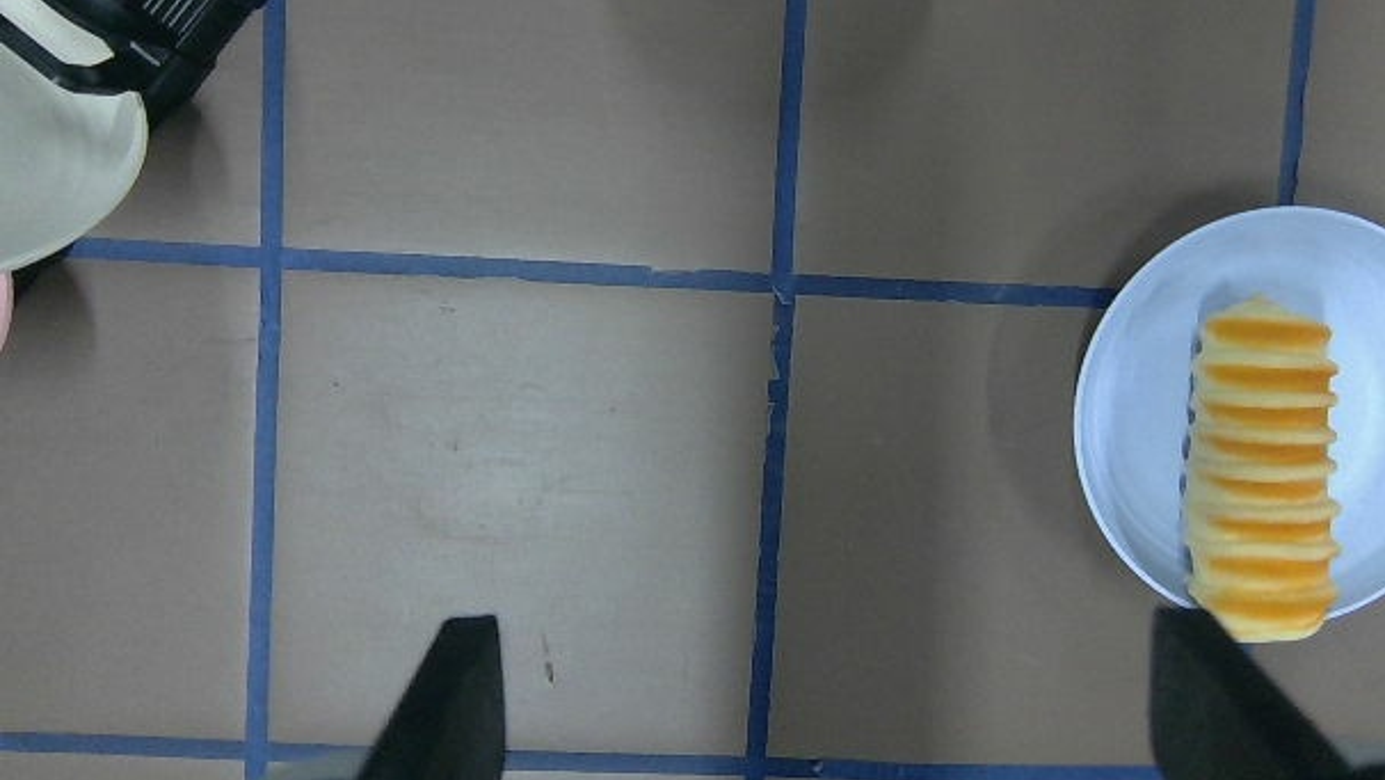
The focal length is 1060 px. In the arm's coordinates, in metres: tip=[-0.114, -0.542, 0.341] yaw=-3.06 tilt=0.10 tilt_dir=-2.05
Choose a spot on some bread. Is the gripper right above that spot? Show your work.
Bread: pixel (1262, 511)
Spot straight below the gripper: (729, 355)
Gap right in the picture: about 0.233 m
Gap up in the picture: about -0.068 m
Picture right, in the arm's axes = (cos(yaw), sin(yaw)) = (cos(-3.06), sin(-3.06)) = (-0.997, -0.082)
Picture up, in the arm's axes = (-sin(yaw), cos(yaw)) = (0.082, -0.997)
Move = gap right * picture right + gap up * picture up = 0.233 * (-0.997, -0.082) + (-0.068) * (0.082, -0.997) = (-0.238, 0.049) m
Target = tip + move = (-0.114, -0.542) + (-0.238, 0.049) = (-0.352, -0.493) m
Length of the move = sqrt((-0.238)^2 + 0.049^2) = 0.243 m
Lined up (within 0.02 m)? 0.243 >= 0.02, so no
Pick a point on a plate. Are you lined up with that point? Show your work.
Plate: pixel (1322, 261)
Spot straight below the gripper: (729, 355)
Gap right in the picture: about 0.286 m
Gap up in the picture: about 0.040 m
Picture right, in the arm's axes = (cos(yaw), sin(yaw)) = (cos(-3.06), sin(-3.06)) = (-0.997, -0.082)
Picture up, in the arm's axes = (-sin(yaw), cos(yaw)) = (0.082, -0.997)
Move = gap right * picture right + gap up * picture up = 0.286 * (-0.997, -0.082) + 0.040 * (0.082, -0.997) = (-0.282, -0.063) m
Target = tip + move = (-0.114, -0.542) + (-0.282, -0.063) = (-0.396, -0.605) m
Length of the move = sqrt((-0.282)^2 + (-0.063)^2) = 0.289 m
Lined up (within 0.02 m)? 0.289 >= 0.02, so no
